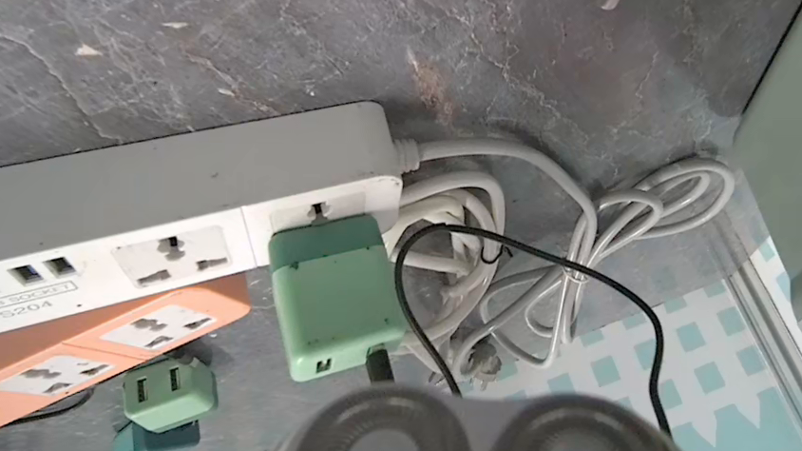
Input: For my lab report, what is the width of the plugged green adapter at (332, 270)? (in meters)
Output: 0.040
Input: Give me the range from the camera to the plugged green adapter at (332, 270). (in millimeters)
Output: 228
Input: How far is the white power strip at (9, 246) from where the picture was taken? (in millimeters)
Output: 191
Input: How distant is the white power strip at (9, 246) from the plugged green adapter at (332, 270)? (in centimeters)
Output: 9.7
